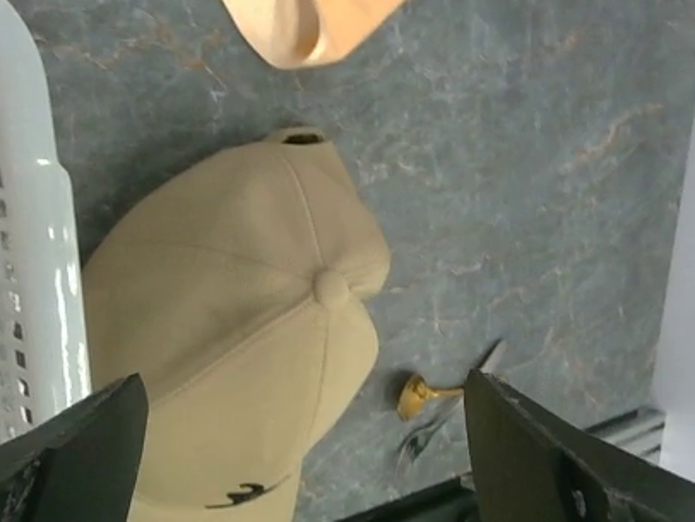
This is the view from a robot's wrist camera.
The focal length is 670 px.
Operator: please estimate depth for point <101, 213>
a. 0.327 m
b. 0.188 m
Robot: a.
Operator: Guess how far point <552, 517> is from the lens.
a. 0.062 m
b. 0.096 m
Robot: b.
Operator: In three-dimensional space, how far apart are point <423, 317> and point <384, 71>?
a. 0.179 m
b. 0.092 m
Robot: a.
Operator: From point <524, 151>, how far is point <552, 517>?
a. 0.496 m
b. 4.744 m
c. 1.053 m
d. 2.235 m
Robot: a.
Operator: At what distance from the camera does point <620, 502> appear?
a. 0.080 m
b. 0.045 m
c. 0.142 m
Robot: a.
